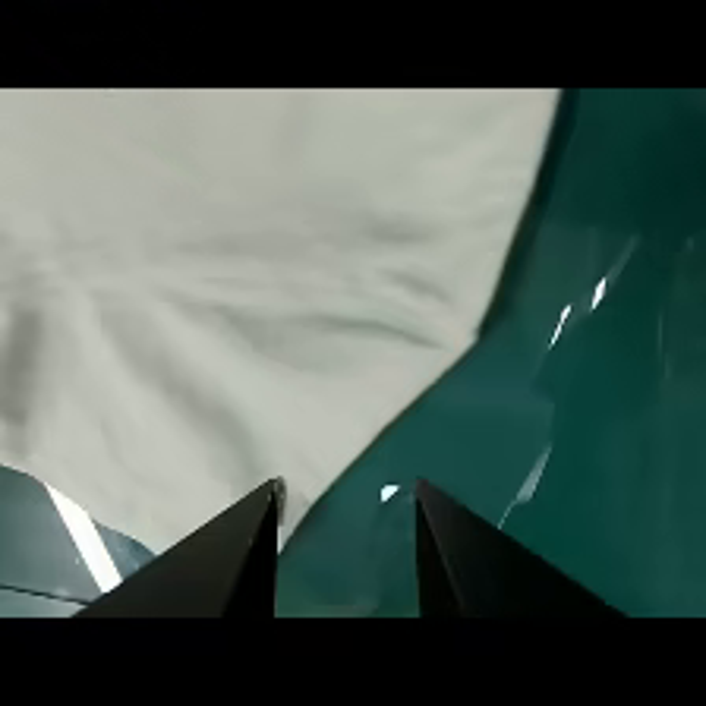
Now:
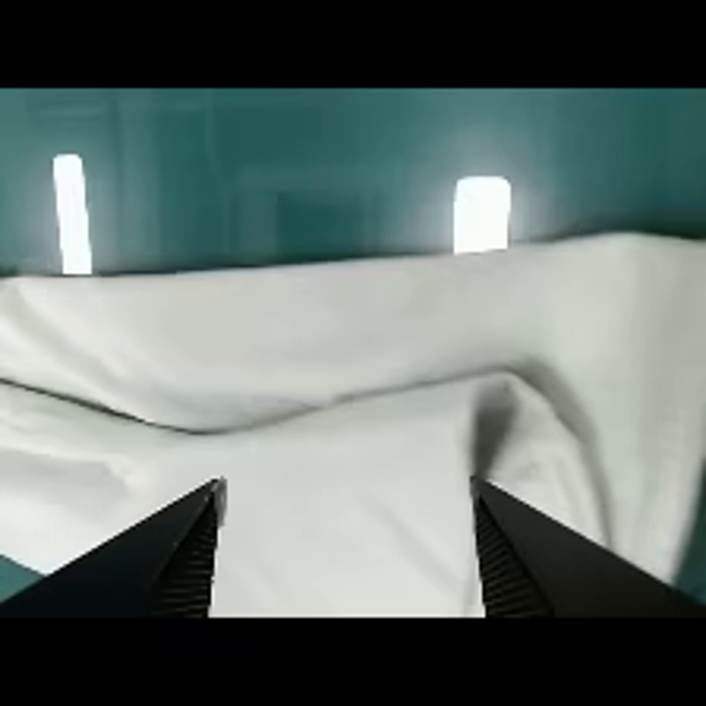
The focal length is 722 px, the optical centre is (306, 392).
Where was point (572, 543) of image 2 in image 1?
on the gripper
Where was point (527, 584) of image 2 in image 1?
on the gripper
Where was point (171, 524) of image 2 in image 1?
on the gripper
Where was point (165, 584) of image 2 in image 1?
on the gripper
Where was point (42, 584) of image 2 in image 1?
on the gripper
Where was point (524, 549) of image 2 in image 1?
on the gripper
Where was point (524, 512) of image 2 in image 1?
on the gripper
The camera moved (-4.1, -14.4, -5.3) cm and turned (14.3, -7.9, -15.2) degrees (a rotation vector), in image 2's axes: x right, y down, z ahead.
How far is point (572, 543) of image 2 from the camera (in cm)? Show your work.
Match in image 1: it moves with the camera, so can't triangulate
Depth ≈ 13.2 cm
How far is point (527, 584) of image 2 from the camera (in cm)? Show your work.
Match in image 1: it moves with the camera, so can't triangulate
Depth ≈ 14.0 cm
